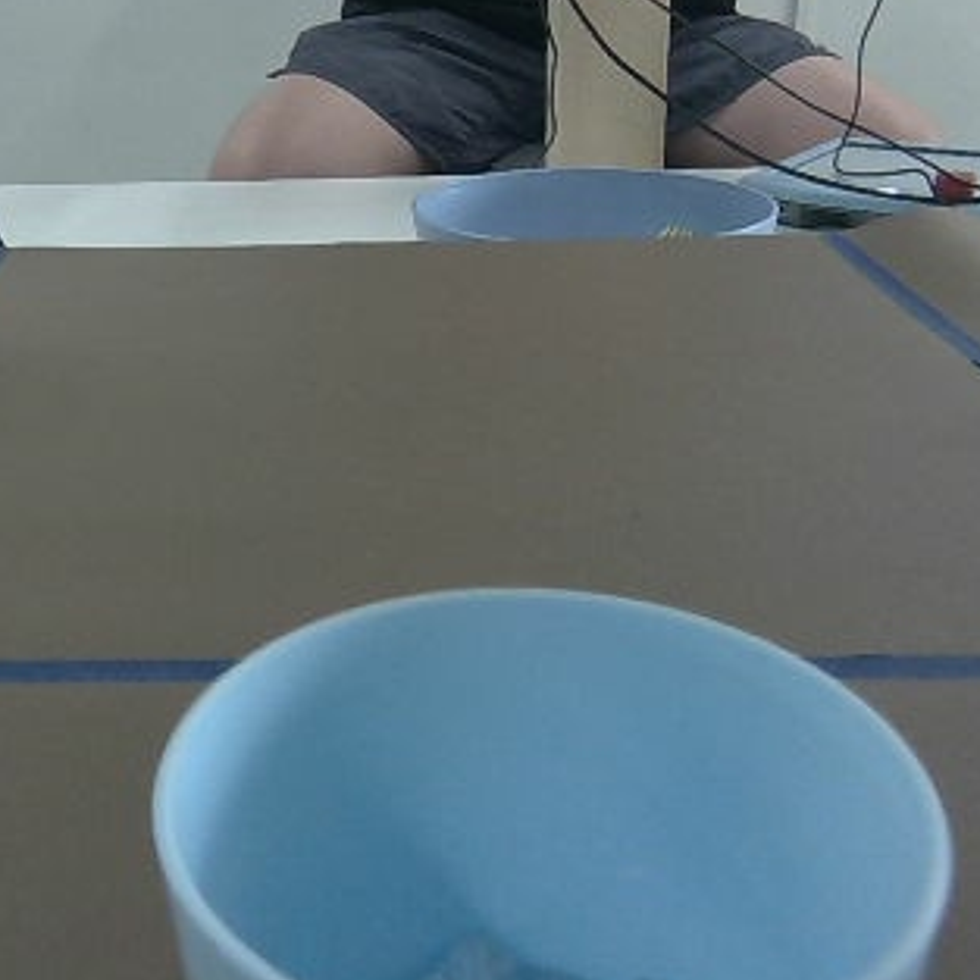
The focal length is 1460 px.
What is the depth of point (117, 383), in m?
0.520
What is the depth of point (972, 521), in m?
0.394
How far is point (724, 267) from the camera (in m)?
0.643
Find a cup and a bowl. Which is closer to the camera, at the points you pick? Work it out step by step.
Cup: pixel (549, 875), depth ≈ 18.0 cm
Bowl: pixel (543, 201), depth ≈ 86.7 cm
Comparison: 18.0 < 86.7
Answer: cup
